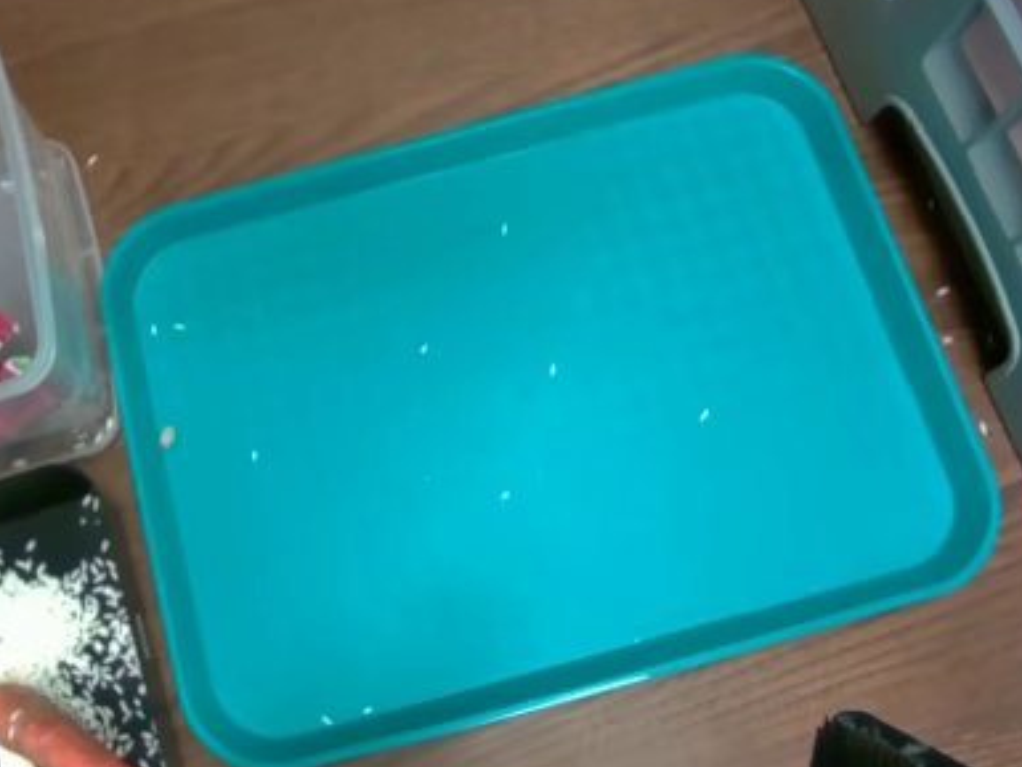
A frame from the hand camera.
(1) Which direction, right or left, gets the teal tray seen at [534, 370] over to the carrot?
[A] left
[B] right
Solution: [A] left
(2) is a 20 centimeters opening between the fingers wide enough for the teal tray seen at [534, 370]?
[A] No
[B] Yes
Solution: [A] No
(3) Using the carrot as the origin, is the teal tray seen at [534, 370] up or down along the image's vertical axis?
[A] down
[B] up
Solution: [B] up
